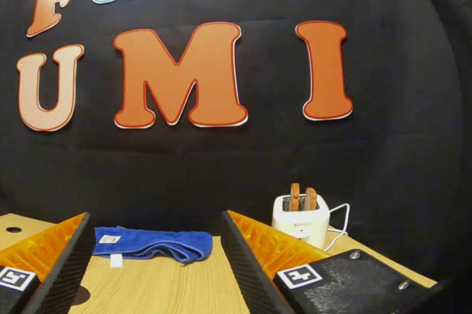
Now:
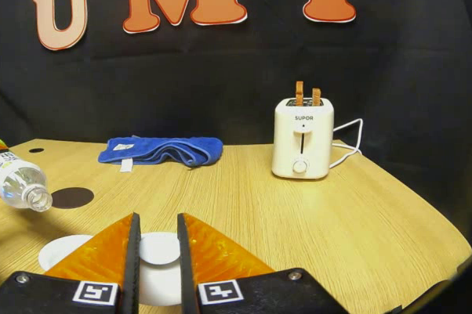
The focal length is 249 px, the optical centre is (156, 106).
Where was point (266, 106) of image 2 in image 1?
[259, 207]
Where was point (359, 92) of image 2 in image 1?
[348, 179]
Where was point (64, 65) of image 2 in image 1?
[47, 147]
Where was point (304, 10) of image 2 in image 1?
[304, 110]
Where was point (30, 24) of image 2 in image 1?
[11, 94]
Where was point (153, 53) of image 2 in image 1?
[144, 151]
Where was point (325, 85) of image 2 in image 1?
[317, 179]
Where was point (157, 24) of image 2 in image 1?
[151, 121]
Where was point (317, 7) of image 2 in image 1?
[317, 105]
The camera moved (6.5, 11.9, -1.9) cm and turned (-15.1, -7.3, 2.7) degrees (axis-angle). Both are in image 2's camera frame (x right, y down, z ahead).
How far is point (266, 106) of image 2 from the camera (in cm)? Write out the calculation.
In image 1: (259, 207)
Lens distortion: too large to triangulate
Depth by eye ≈ 60.4 cm
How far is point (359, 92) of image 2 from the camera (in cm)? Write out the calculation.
In image 1: (348, 179)
Lens distortion: too large to triangulate
Depth by eye ≈ 47.7 cm
